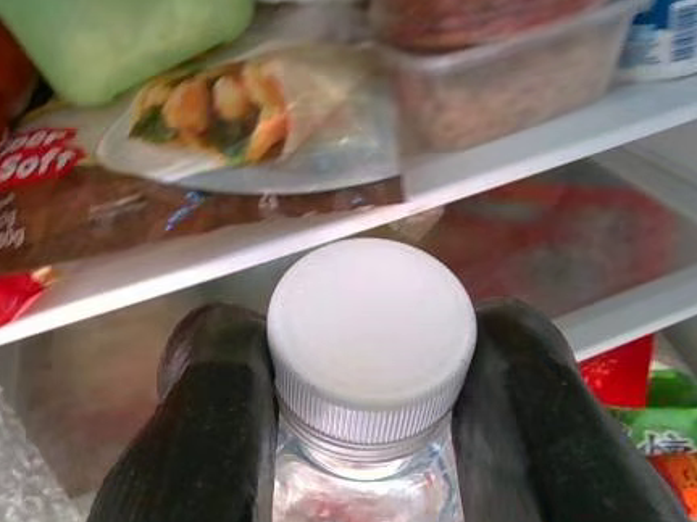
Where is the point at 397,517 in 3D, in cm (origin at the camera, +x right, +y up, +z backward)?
(0.8, -4.4, -11.0)

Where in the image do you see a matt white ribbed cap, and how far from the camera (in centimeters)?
(373,337), 8.8 centimeters

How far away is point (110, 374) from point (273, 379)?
0.421 meters

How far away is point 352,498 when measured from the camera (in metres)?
0.105

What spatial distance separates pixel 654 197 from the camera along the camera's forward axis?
52.9 cm

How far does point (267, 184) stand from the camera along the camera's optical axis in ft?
0.804

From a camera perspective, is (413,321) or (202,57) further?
(202,57)

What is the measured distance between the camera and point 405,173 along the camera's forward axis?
284 mm

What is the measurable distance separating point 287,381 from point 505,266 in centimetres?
44.4

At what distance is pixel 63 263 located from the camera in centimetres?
23.1

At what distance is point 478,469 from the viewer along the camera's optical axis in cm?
8.1

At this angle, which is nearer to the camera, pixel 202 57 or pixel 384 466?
pixel 384 466

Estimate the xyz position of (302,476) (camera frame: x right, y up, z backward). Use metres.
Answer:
(-0.007, -0.034, -0.102)

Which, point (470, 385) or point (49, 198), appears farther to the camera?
point (49, 198)

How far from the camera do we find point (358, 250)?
9.7 cm

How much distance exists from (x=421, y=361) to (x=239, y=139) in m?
0.174

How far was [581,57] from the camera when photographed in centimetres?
29.1

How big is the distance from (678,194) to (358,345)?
50.4 cm
